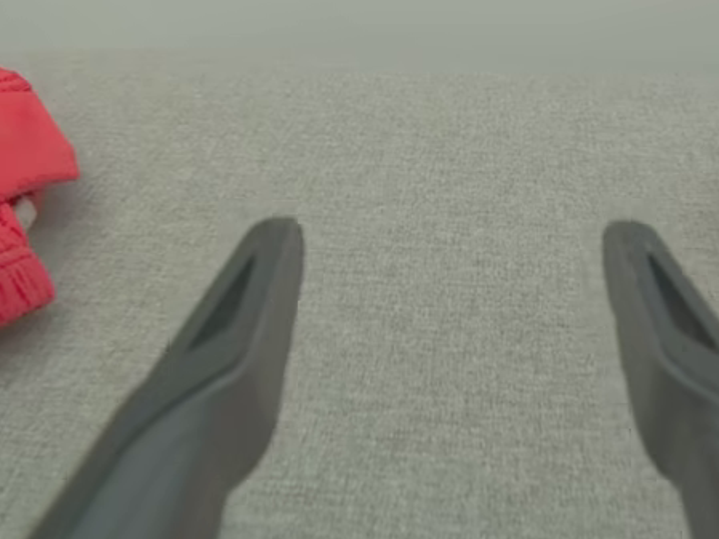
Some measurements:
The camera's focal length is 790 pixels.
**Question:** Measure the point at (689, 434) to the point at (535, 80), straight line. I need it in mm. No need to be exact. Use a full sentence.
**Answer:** Taking depth into account, the point at (689, 434) and the point at (535, 80) are 336 millimetres apart.

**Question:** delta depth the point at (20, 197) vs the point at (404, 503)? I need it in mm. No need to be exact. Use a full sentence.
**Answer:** From the camera, the point at (20, 197) is more distant than the point at (404, 503) by 75 millimetres.

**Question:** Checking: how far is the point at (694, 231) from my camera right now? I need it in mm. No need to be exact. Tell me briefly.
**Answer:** The depth of the point at (694, 231) is 261 millimetres.

